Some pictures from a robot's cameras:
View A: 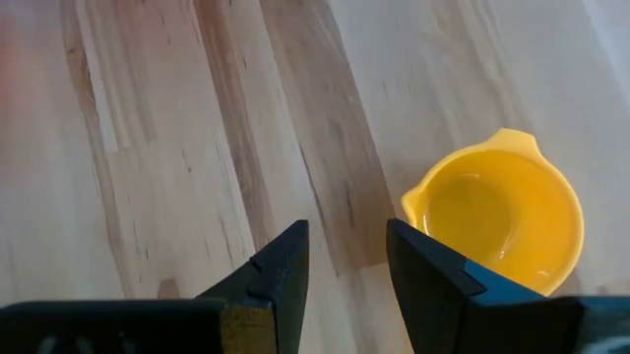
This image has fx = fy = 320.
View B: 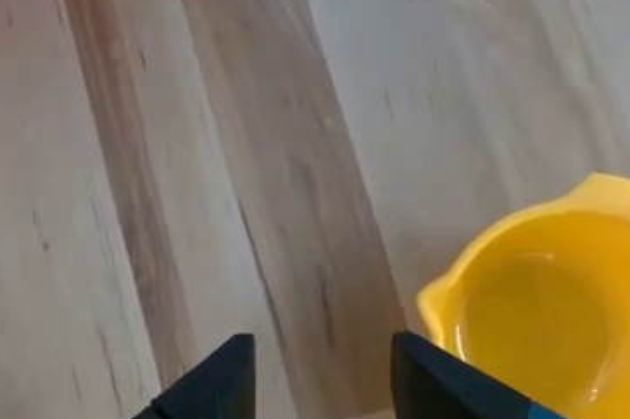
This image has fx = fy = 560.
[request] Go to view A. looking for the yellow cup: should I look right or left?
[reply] Right.
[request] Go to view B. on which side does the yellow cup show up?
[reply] Right.
